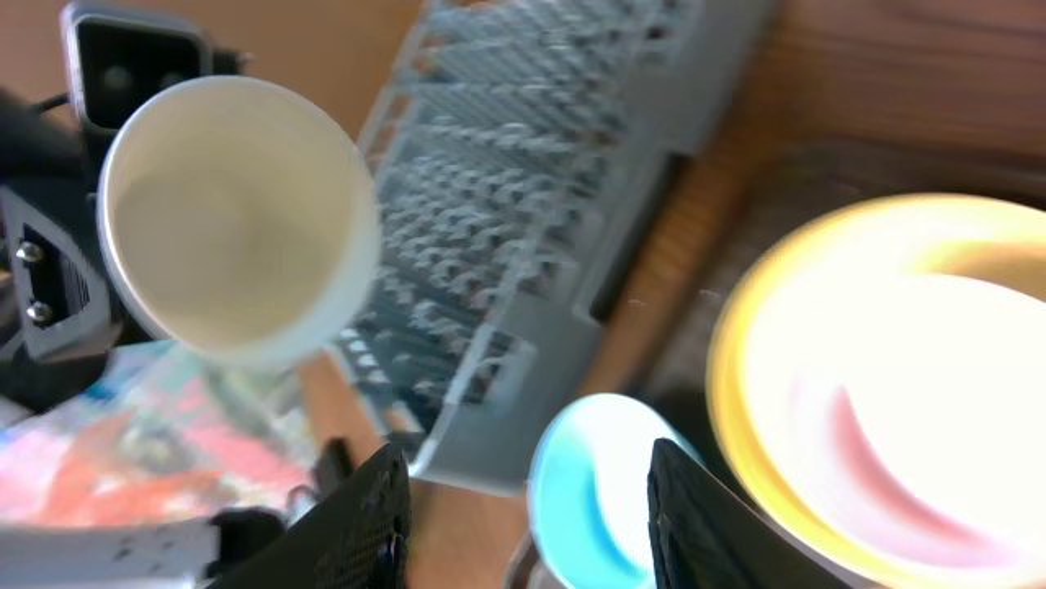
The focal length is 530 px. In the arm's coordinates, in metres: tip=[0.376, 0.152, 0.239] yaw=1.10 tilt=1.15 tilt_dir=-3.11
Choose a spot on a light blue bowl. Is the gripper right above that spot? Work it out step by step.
Light blue bowl: at (590, 439)
Where the gripper would land: (909, 544)
Gap right in the picture: about -0.170 m
Gap up in the picture: about 0.074 m
Picture right, in the arm's axes = (cos(yaw), sin(yaw)) = (cos(1.10), sin(1.10)) = (0.454, 0.891)
Picture up, in the arm's axes = (-sin(yaw), cos(yaw)) = (-0.891, 0.454)
Move = gap right * picture right + gap up * picture up = -0.170 * (0.454, 0.891) + 0.074 * (-0.891, 0.454) = (-0.143, -0.118) m
Target = tip + move = (0.376, 0.152) + (-0.143, -0.118) = (0.233, 0.034) m
Length of the move = sqrt((-0.143)^2 + (-0.118)^2) = 0.185 m
Lined up (within 0.02 m)? 0.185 >= 0.02, so no
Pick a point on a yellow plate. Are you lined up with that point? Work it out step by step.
Yellow plate: at (912, 234)
Where the gripper would land: (909, 544)
Gap right in the picture: about 0.046 m
Gap up in the picture: about 0.143 m
Picture right, in the arm's axes = (cos(yaw), sin(yaw)) = (cos(1.10), sin(1.10)) = (0.454, 0.891)
Picture up, in the arm's axes = (-sin(yaw), cos(yaw)) = (-0.891, 0.454)
Move = gap right * picture right + gap up * picture up = 0.046 * (0.454, 0.891) + 0.143 * (-0.891, 0.454) = (-0.107, 0.106) m
Target = tip + move = (0.376, 0.152) + (-0.107, 0.106) = (0.269, 0.258) m
Length of the move = sqrt((-0.107)^2 + 0.106^2) = 0.151 m
Lined up (within 0.02 m)? 0.151 >= 0.02, so no
